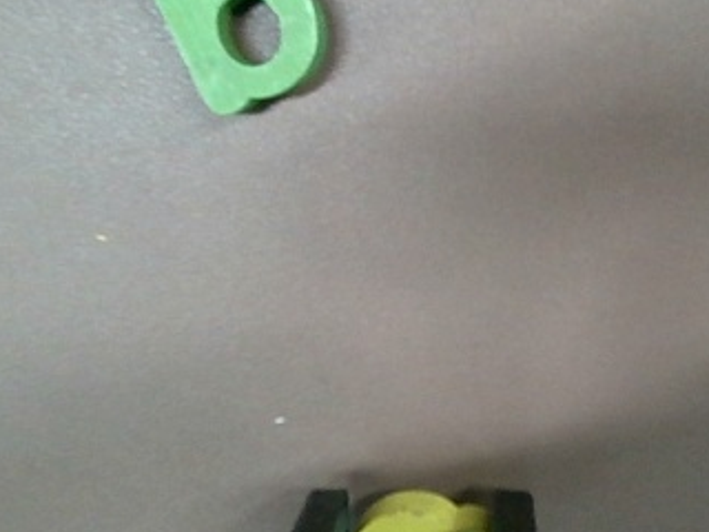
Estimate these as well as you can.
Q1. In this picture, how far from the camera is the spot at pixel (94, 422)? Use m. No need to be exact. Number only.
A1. 0.18

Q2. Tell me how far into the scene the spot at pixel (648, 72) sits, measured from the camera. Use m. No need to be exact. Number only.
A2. 0.14

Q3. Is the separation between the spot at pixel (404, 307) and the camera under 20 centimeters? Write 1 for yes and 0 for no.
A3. 1

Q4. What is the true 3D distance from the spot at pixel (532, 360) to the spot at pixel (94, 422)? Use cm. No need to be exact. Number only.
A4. 9

